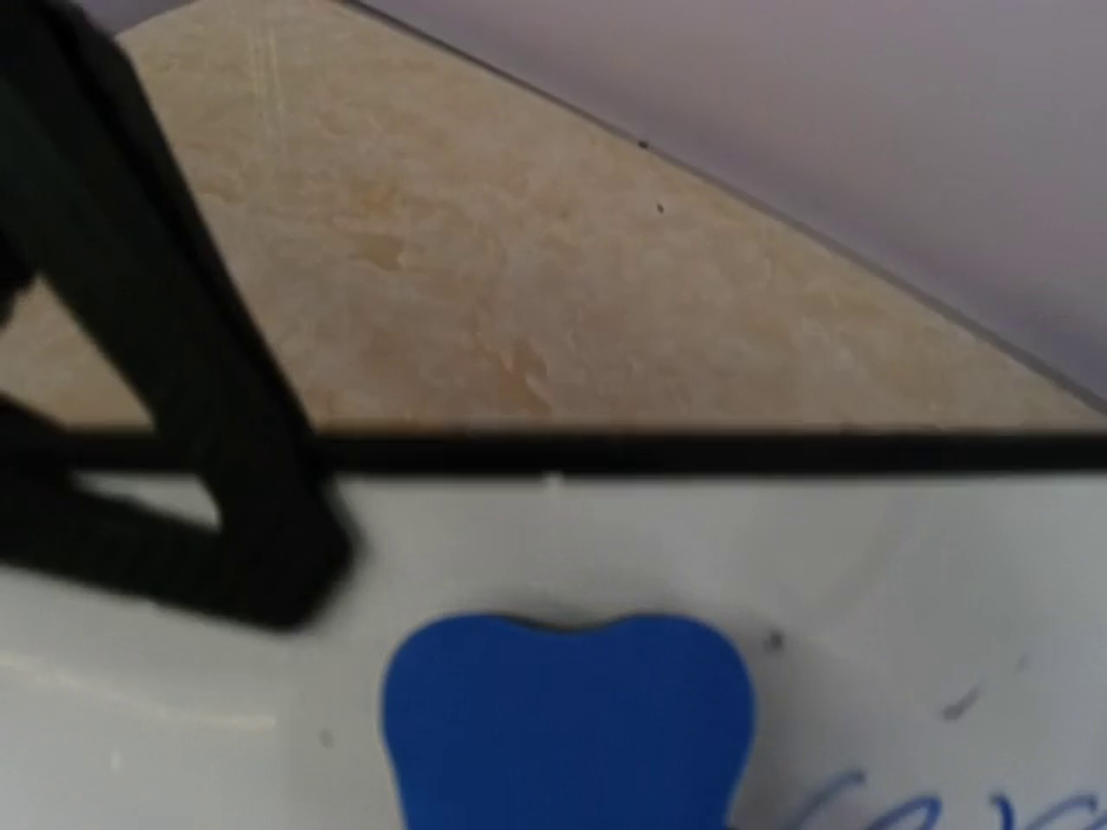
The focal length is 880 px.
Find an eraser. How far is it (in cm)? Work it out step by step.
Pixel: (568, 718)
Edges: (383, 721), (753, 721)
Apparent span = 753 − 383 = 370 px
Physical span ≈ 3.8 cm
Depth = focal length × physical span ÷ apparent span = 880 × 3.8 ÷ 370 = 9.0 cm
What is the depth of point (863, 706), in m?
0.110
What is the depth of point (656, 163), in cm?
55.1
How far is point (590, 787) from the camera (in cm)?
8.4
